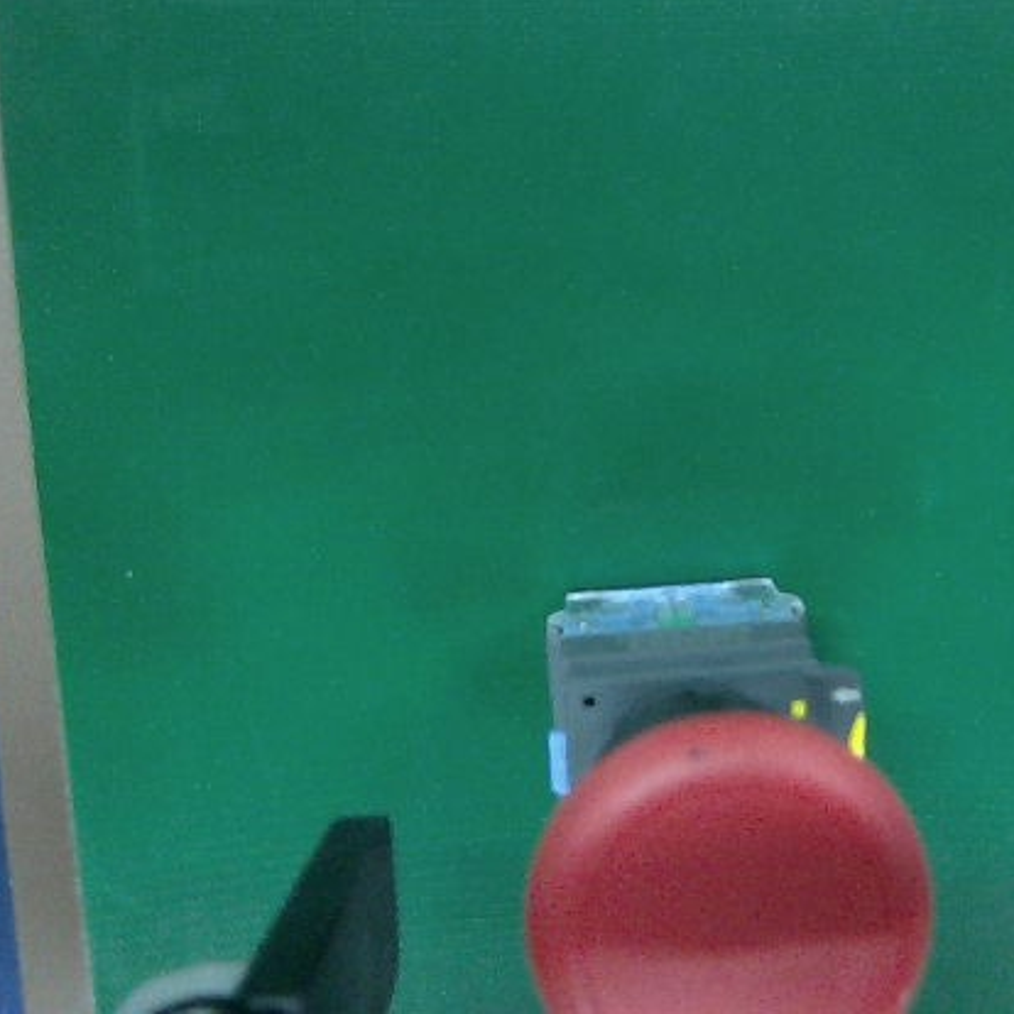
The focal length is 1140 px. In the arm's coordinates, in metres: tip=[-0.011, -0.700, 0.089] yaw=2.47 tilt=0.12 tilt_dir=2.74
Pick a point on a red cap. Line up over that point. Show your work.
Red cap: pixel (731, 865)
Where the gripper would land: (730, 836)
Gap right in the picture: about -0.002 m
Gap up in the picture: about 0.003 m
Picture right, in the arm's axes = (cos(yaw), sin(yaw)) = (cos(2.47), sin(2.47)) = (-0.783, 0.622)
Picture up, in the arm's axes = (-sin(yaw), cos(yaw)) = (-0.622, -0.783)
Move = gap right * picture right + gap up * picture up = -0.002 * (-0.783, 0.622) + 0.003 * (-0.622, -0.783) = (0.000, -0.004) m
Goal = tip + move = (-0.011, -0.700) + (0.000, -0.004) = (-0.011, -0.704) m
Length of the move = sqrt(0.000^2 + (-0.004)^2) = 0.004 m
Lined up to begin with (within 0.02 m)? 0.004 < 0.02, so yes
